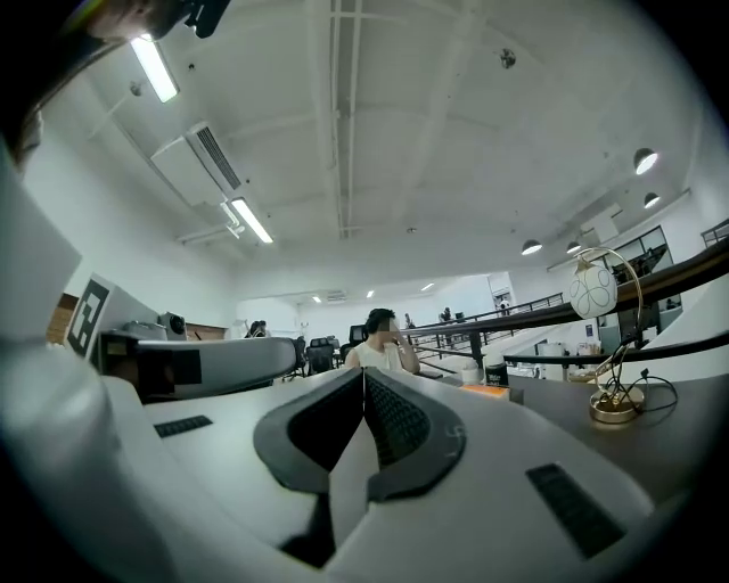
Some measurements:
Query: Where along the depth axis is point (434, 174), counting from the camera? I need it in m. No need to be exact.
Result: 2.6
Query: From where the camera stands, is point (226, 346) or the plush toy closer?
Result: no plush toy in this image
